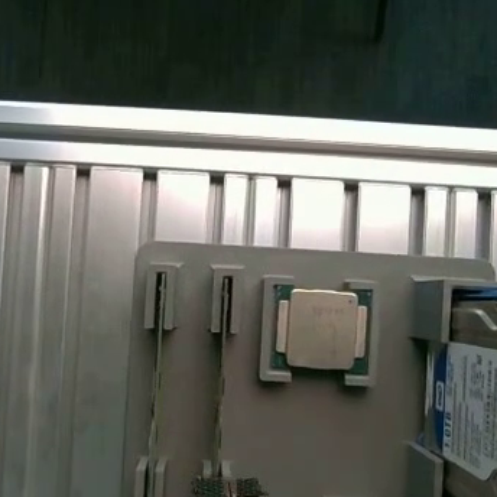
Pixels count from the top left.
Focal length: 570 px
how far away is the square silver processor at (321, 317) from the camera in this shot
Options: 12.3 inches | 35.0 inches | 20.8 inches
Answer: 12.3 inches
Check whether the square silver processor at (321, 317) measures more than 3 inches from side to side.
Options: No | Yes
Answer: No
